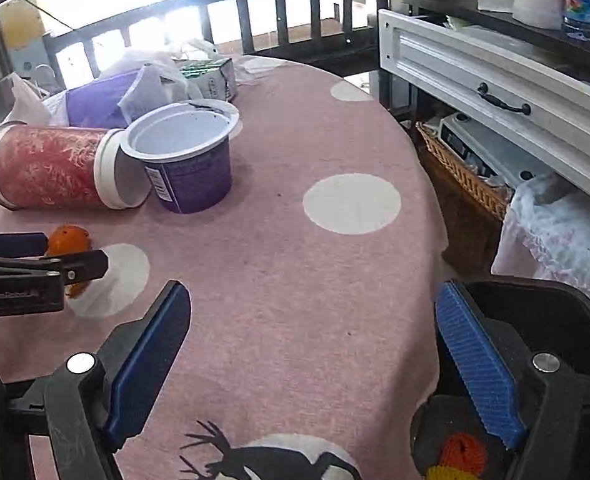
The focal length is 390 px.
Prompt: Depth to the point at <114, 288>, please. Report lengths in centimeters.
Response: Roughly 24.2 centimeters.

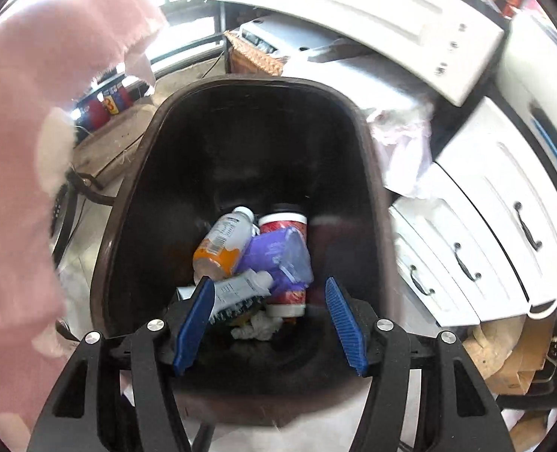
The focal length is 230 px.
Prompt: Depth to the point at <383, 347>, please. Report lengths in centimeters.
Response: Roughly 6.6 centimeters.

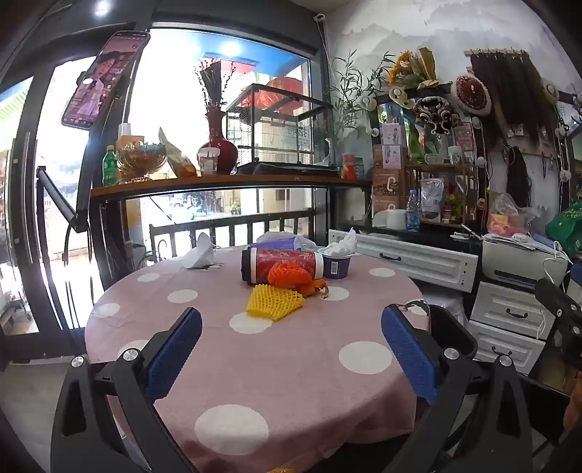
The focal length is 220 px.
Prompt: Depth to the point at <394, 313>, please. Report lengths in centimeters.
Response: Roughly 9.3 centimeters.

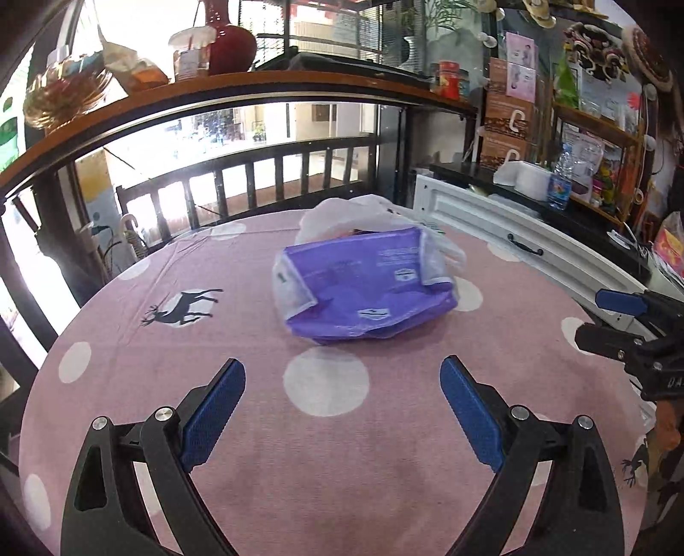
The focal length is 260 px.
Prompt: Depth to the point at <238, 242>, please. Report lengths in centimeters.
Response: Roughly 39.6 centimeters.

